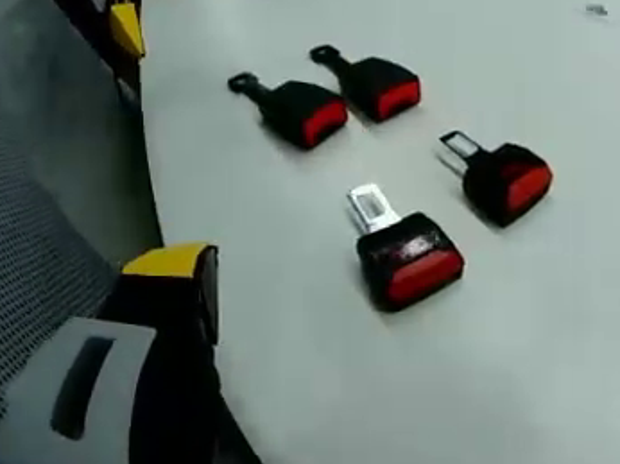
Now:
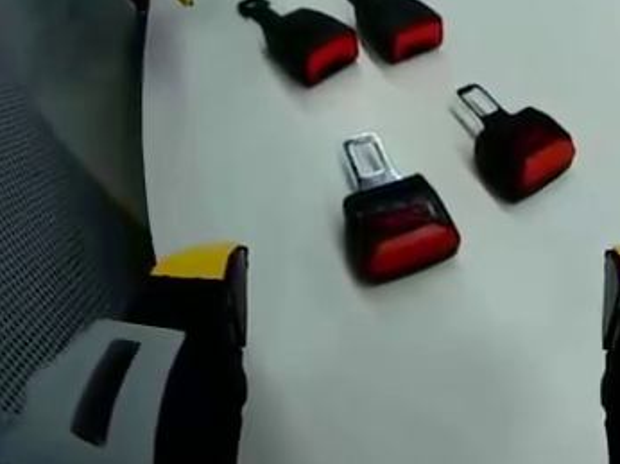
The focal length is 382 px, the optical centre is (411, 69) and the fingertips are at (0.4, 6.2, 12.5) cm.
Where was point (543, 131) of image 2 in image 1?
[522, 162]
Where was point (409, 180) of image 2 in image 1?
[411, 217]
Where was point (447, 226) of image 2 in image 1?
[451, 252]
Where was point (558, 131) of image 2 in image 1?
[535, 160]
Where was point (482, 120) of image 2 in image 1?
[466, 161]
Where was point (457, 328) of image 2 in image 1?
[467, 345]
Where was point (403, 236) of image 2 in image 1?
[413, 265]
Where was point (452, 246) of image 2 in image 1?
[458, 268]
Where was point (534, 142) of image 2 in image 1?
[515, 173]
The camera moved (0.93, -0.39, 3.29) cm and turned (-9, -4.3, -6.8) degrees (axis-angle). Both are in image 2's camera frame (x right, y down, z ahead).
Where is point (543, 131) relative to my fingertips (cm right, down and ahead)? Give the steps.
Same point in image 1: (522, 162)
Lens distortion: too large to triangulate
Depth by eye ≈ 21.5 cm
Right of the camera ≈ 7.9 cm
Down from the camera ≈ 3.7 cm
From the fingertips = (right, down, depth) - fingertips = (7.9, 3.7, 21.5) - (0.4, 6.2, 12.5) = (7.5, -2.5, 9.0) cm
Between the fingers? no
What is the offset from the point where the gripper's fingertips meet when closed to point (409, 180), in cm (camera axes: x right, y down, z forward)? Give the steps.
Same point in image 1: (411, 217)
Lens distortion: too large to triangulate
Depth by eye ≈ 20.0 cm
Right of the camera ≈ -0.1 cm
Down from the camera ≈ 6.0 cm
From the fingertips = (right, down, depth) - fingertips = (-0.1, 6.0, 20.0) - (0.4, 6.2, 12.5) = (-0.5, -0.2, 7.5) cm
Between the fingers? no
